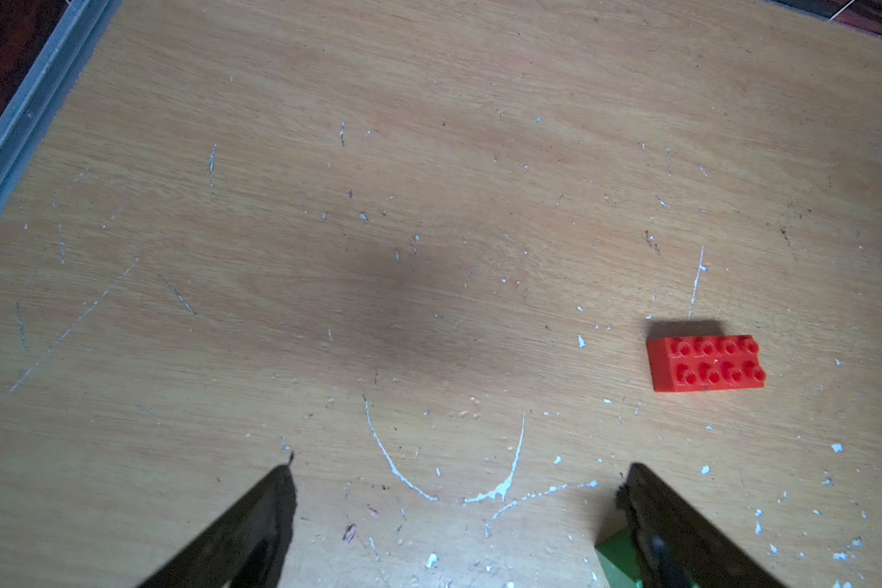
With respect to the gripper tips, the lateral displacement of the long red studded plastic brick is 6.0 inches right.
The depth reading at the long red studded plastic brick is 8.6 inches.
